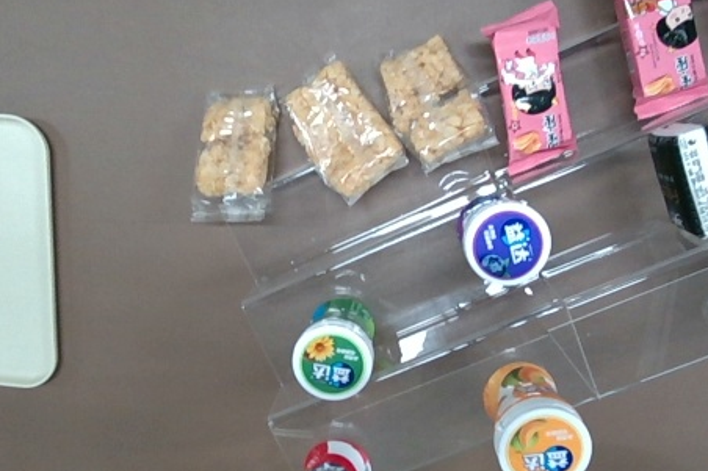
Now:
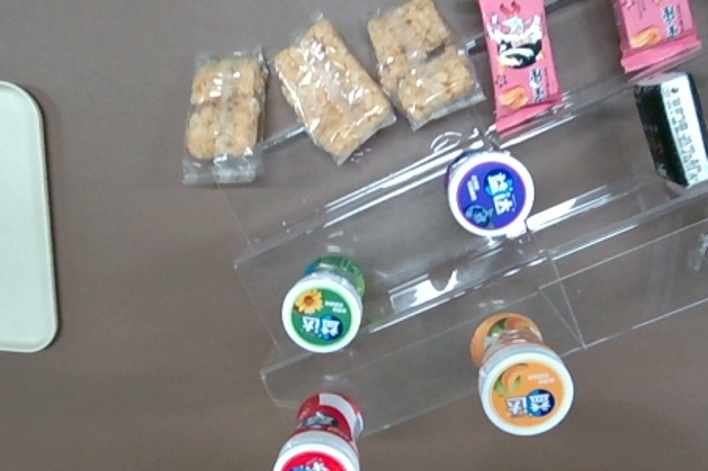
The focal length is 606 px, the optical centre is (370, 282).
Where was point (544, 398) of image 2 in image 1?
[562, 454]
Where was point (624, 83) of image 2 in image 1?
[637, 131]
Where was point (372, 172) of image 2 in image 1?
[382, 213]
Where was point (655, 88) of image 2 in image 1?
[672, 139]
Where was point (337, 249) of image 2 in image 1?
[346, 291]
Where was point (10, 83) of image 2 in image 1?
[18, 117]
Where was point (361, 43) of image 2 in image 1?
[373, 84]
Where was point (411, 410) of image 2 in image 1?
[416, 453]
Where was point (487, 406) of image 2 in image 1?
[504, 461]
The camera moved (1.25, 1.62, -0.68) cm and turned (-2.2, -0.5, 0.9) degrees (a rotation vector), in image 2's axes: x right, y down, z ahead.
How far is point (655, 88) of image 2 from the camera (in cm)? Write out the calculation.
Match in image 1: (672, 139)
Lens distortion: small
With the camera's turn undone = (672, 139) rotated by (2.2, 0.5, -0.9) degrees = (679, 109)
Parallax in x = 679 - 655 = 24 px
Pixels from centre = 679 - 370 = 309 px
Depth = (focal length × move right - pixels from centre × move ahead) / parallax = (606 × 1.25 - 309 × (-0.68)) / 24 = (757.5 - (-210.12)) / 24 = 967.62 / 24 = 40.3 cm
